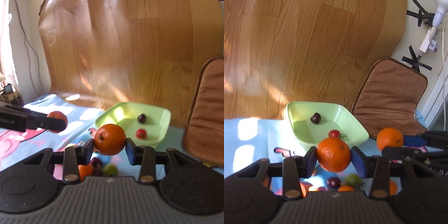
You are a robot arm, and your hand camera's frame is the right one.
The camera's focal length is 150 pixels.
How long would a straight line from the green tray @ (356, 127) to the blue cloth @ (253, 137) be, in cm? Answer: About 25 cm.
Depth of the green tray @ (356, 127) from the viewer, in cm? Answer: About 38 cm.
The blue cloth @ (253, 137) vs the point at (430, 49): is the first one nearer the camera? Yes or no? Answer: Yes.
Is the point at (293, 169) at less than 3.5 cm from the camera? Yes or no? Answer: No.
